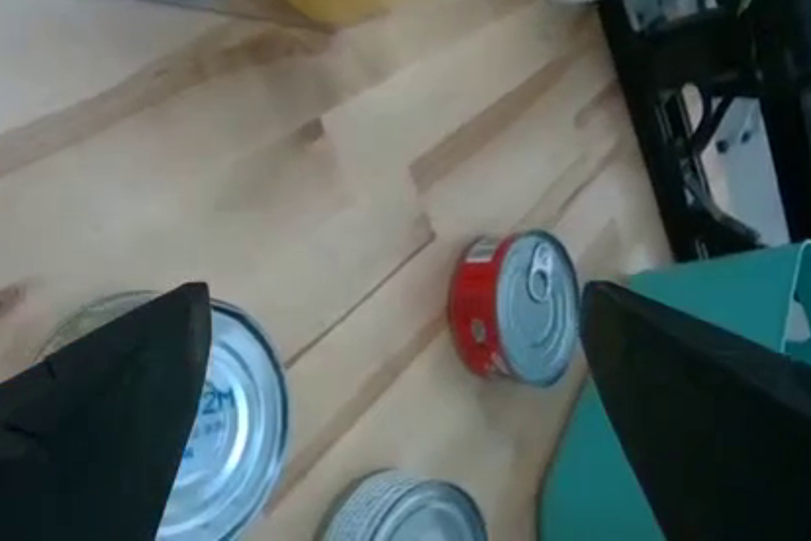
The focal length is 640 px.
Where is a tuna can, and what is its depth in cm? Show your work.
Pixel: (516, 283)
Opposite edges: (514, 236), (514, 379)
Span in pixels = 379 − 236 = 143 px
Actual span ≈ 7.4 cm
Distance = focal length × actual span / span in pixels = 640 × 7.4 / 143 = 33.1 cm
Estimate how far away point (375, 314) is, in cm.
30.5
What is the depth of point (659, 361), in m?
0.086
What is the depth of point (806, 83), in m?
0.438
